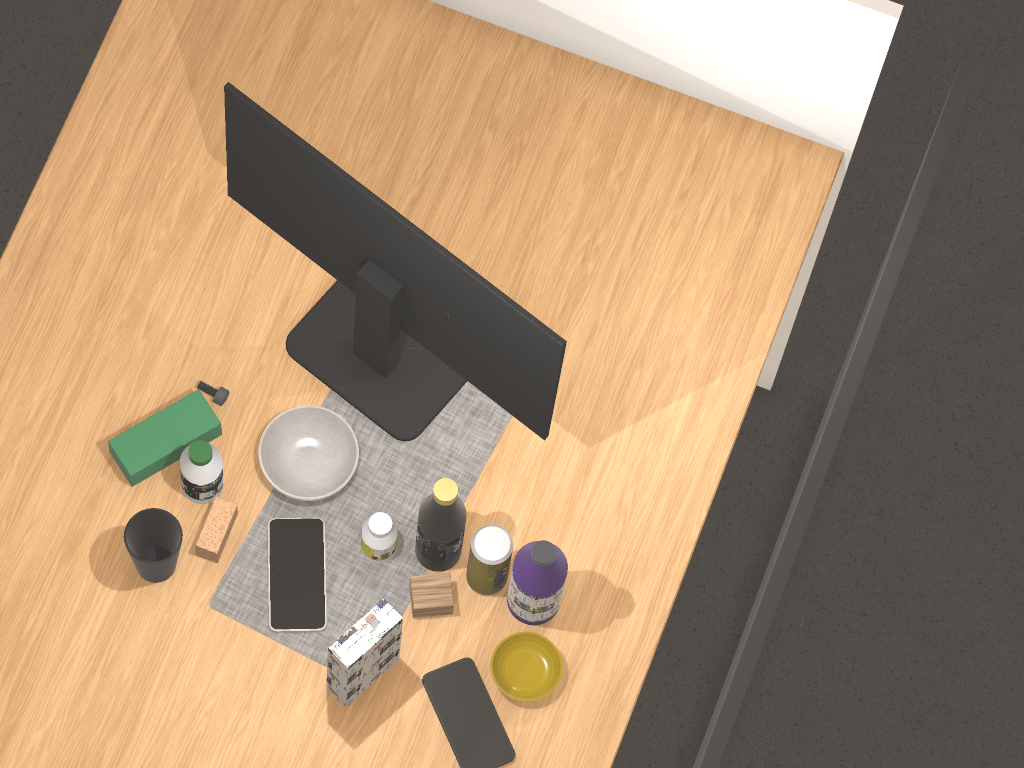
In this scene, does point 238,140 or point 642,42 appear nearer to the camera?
point 238,140

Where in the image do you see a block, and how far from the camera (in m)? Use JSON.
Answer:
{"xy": [164, 437], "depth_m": 4.703}

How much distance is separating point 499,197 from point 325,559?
1.842ft

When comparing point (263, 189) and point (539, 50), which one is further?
point (539, 50)

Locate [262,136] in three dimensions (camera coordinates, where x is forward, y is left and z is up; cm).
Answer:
(447.8, 30.4, 30.2)

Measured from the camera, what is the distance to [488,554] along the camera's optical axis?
4.576m

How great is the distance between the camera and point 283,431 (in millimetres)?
4738

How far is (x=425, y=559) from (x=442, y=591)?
1.97 inches

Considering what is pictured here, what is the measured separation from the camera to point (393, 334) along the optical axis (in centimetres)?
466.3

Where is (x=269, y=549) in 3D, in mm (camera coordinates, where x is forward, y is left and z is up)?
(4693, 310, -212)

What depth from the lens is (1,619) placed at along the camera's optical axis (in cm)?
464.9

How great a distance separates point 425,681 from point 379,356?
16.76 inches

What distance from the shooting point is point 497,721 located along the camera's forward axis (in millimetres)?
4630

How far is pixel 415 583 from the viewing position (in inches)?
183.32

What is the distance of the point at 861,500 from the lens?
18.769 ft

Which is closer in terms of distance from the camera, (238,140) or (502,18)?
(238,140)

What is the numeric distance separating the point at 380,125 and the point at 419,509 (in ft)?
2.006

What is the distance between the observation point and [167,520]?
4.613m
